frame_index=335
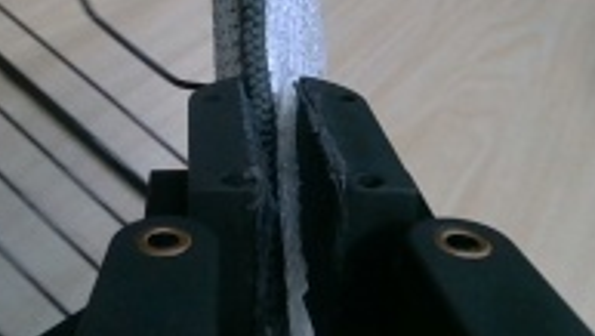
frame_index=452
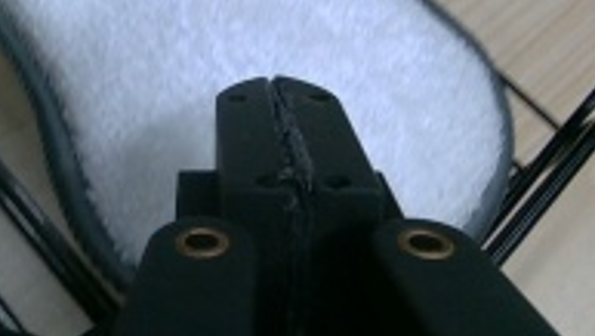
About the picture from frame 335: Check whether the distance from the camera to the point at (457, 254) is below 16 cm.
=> yes
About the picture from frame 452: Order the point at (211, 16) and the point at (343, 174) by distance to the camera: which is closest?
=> the point at (343, 174)
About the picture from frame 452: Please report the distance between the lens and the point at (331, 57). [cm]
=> roughly 14.2 cm
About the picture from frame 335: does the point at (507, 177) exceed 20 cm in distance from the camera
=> yes
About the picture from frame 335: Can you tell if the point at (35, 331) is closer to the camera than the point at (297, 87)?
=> no
